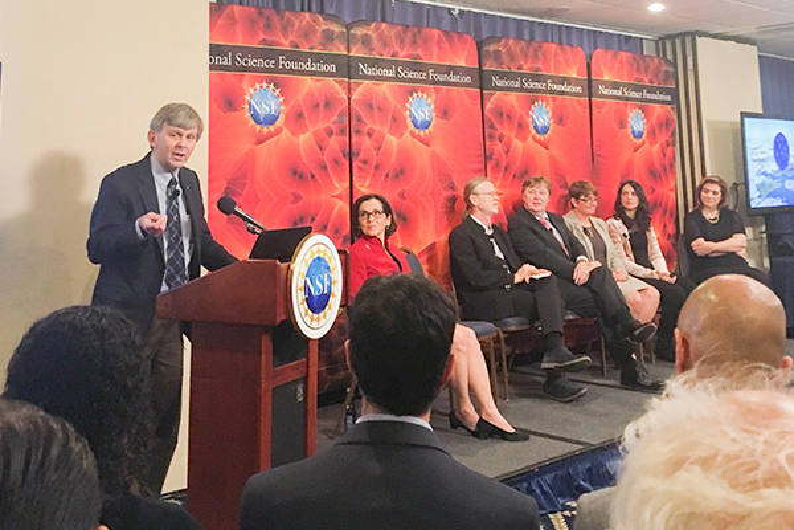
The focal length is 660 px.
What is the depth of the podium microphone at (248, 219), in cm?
203.9
